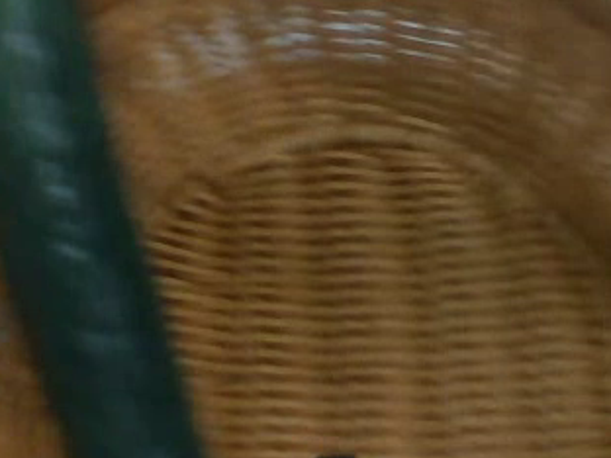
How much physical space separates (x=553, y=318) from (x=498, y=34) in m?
0.085

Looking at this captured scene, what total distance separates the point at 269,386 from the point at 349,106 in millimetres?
91

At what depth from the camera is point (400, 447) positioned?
0.343 m

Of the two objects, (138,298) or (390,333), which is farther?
(390,333)

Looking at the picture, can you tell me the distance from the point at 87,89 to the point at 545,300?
0.144 m

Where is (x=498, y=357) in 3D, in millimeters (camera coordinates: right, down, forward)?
(57, 38, 346)

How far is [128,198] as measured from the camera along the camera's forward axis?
1.043ft

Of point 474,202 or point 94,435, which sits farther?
point 474,202

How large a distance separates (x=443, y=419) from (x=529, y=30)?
11.5cm

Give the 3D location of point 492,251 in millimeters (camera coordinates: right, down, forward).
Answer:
(57, 7, 359)

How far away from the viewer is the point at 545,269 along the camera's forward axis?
13.90 inches

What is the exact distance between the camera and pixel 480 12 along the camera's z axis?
0.341 meters

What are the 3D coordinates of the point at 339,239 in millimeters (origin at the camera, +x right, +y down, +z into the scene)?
(11, 3, 368)

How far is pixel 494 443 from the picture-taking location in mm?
336

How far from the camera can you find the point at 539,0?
0.324m

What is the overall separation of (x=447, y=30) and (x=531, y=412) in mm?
116

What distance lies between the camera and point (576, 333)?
34.3 cm

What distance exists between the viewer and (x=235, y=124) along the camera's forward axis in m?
0.377

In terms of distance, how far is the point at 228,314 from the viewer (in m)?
0.368

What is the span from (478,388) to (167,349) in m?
0.093

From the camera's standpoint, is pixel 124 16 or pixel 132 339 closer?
pixel 132 339
